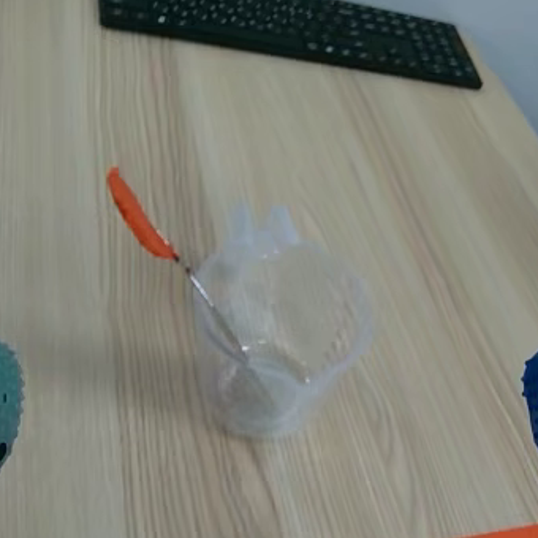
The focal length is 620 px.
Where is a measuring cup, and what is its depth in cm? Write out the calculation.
Location: (295, 306)
Opposite edges: (205, 395), (325, 254)
Apparent size = √((325 - 205)² + (395 - 254)²) = 185 px
Actual size ≈ 10.6 cm
Depth = focal length × actual size / apparent size = 620 × 10.6 / 185 = 35.5 cm
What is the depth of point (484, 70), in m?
0.751
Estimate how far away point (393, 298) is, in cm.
46.7
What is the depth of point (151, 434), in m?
0.344
